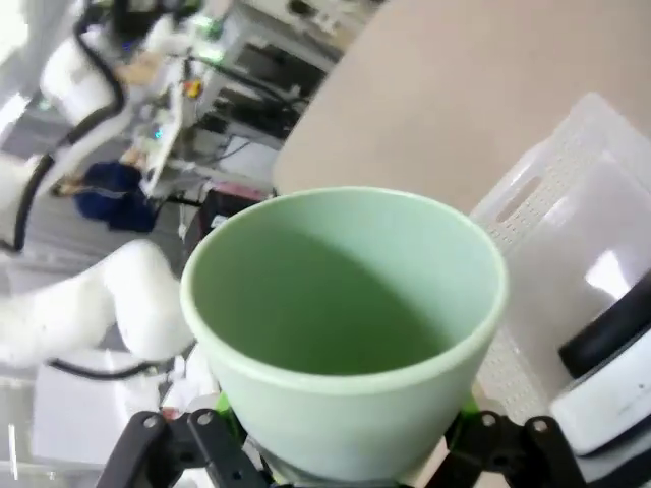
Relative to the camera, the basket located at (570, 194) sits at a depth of 27.1 centimetres.
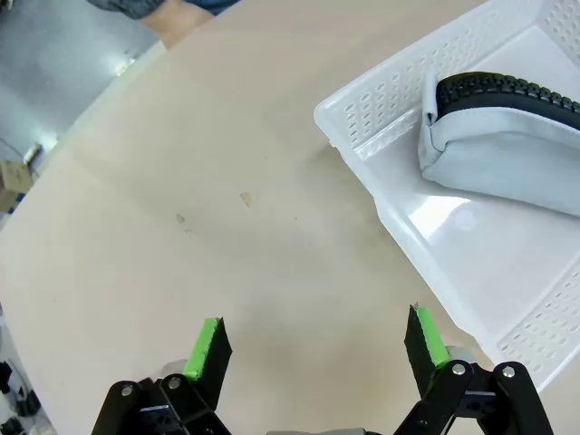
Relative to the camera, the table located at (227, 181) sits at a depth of 26.1 centimetres.
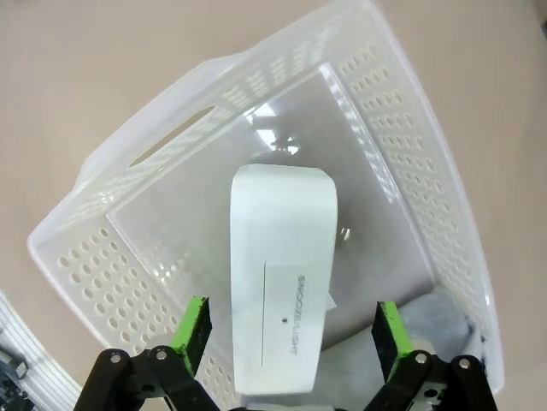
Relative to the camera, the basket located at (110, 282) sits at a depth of 18.8 centimetres.
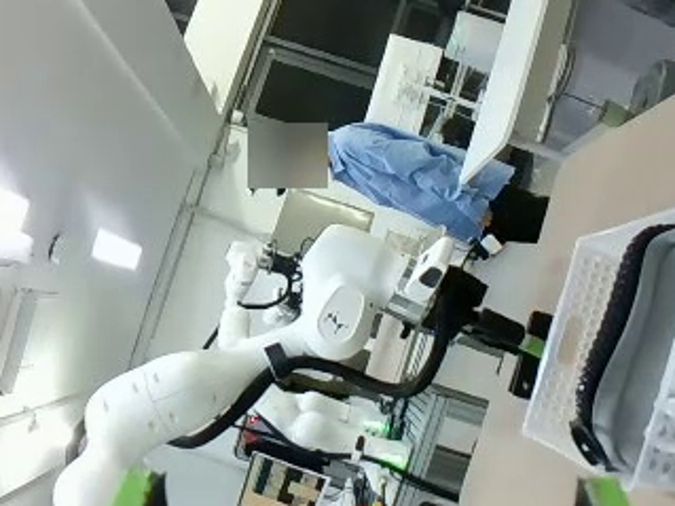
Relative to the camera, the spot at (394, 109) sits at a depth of 397.3 centimetres.
